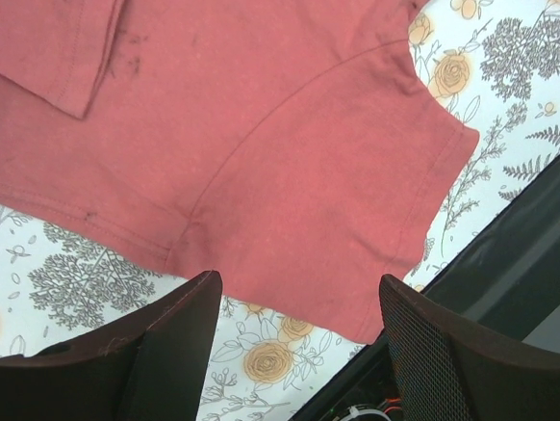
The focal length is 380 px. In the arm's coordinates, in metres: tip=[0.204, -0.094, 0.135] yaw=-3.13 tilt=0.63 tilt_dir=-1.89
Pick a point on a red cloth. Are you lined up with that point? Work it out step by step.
Red cloth: at (264, 142)
Where the gripper would land if it went straight down: (258, 212)
Offset right in the picture ≈ 0.005 m
Offset up in the picture ≈ 0.048 m
Picture right, in the arm's axes = (cos(yaw), sin(yaw)) = (cos(-3.13), sin(-3.13)) = (-1.000, -0.012)
Picture up, in the arm's axes = (-sin(yaw), cos(yaw)) = (0.012, -1.000)
Move = offset right × picture right + offset up × picture up = 0.005 × (-1.000, -0.012) + 0.048 × (0.012, -1.000) = (-0.004, -0.048) m
Goal = tip + move = (0.204, -0.094) + (-0.004, -0.048) = (0.200, -0.142) m
Distance to move = √((-0.004)² + (-0.048)²) = 0.048 m
Lined up (within 0.02 m)? 0.048 ≥ 0.02, so no
